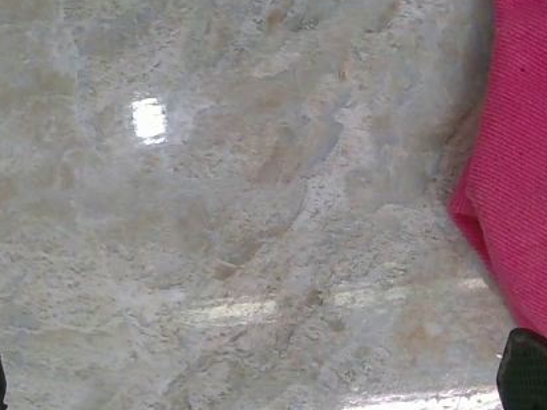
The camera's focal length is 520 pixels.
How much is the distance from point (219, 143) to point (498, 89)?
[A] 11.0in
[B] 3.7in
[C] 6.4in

B

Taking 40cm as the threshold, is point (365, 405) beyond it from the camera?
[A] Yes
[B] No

B

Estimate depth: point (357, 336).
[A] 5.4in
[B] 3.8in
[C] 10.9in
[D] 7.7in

D

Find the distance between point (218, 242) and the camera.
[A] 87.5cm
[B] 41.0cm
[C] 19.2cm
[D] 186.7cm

C

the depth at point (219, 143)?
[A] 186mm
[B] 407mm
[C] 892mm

A

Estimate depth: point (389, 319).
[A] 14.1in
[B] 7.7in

B

